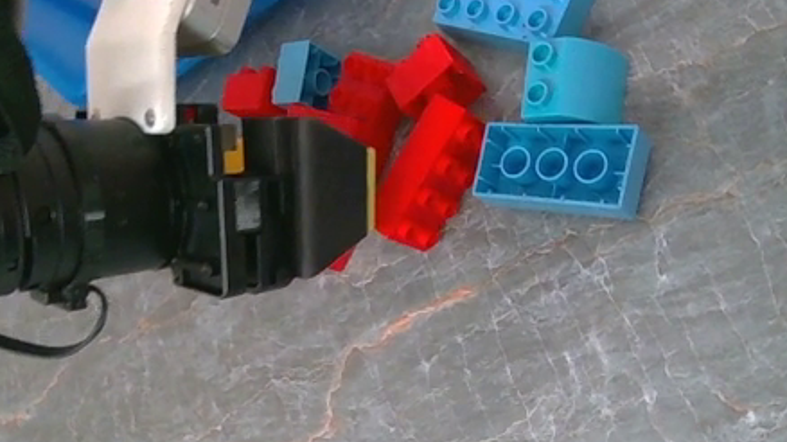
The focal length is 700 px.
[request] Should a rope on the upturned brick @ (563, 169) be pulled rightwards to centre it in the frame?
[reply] no
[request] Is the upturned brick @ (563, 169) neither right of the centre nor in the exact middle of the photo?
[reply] no
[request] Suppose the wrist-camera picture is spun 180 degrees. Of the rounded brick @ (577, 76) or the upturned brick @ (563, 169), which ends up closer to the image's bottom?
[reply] the rounded brick
